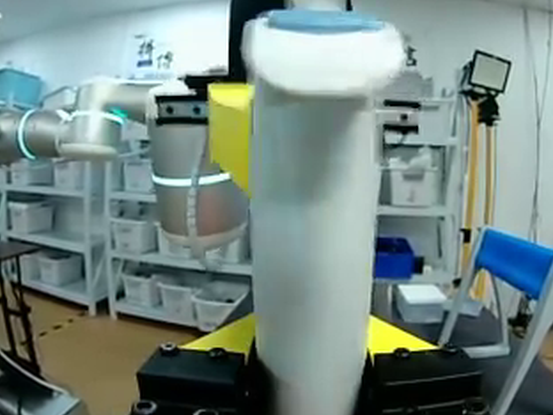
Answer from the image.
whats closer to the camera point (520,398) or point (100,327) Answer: Point (520,398)
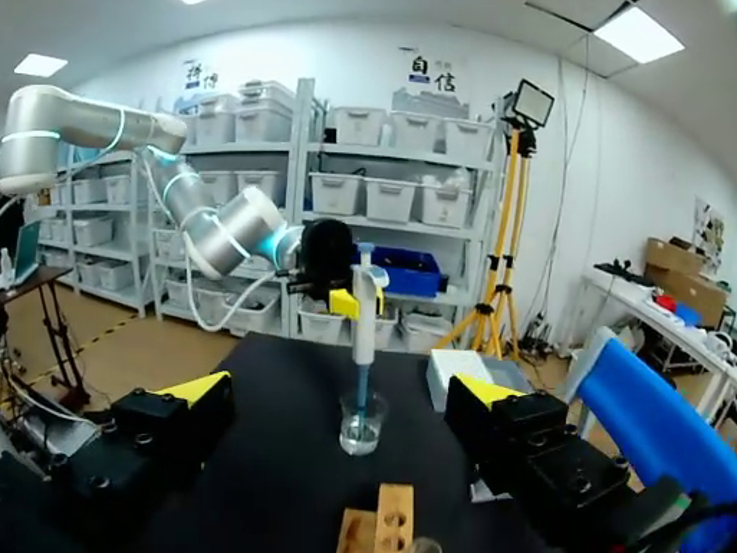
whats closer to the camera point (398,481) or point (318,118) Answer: Point (398,481)
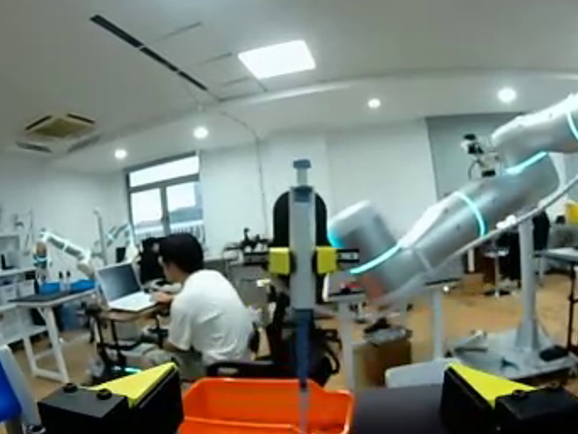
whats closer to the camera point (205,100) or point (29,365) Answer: Point (29,365)
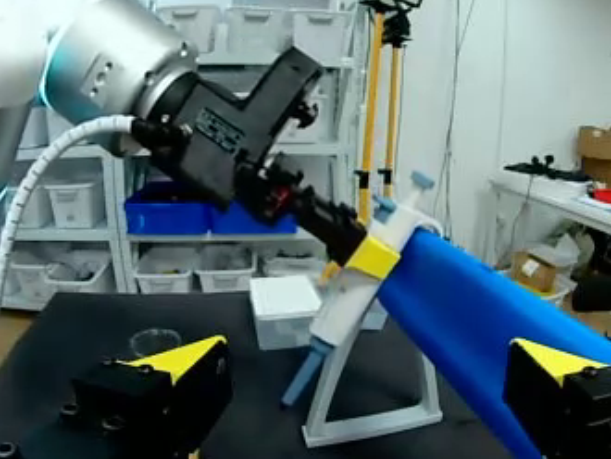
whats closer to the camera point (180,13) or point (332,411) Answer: Point (332,411)
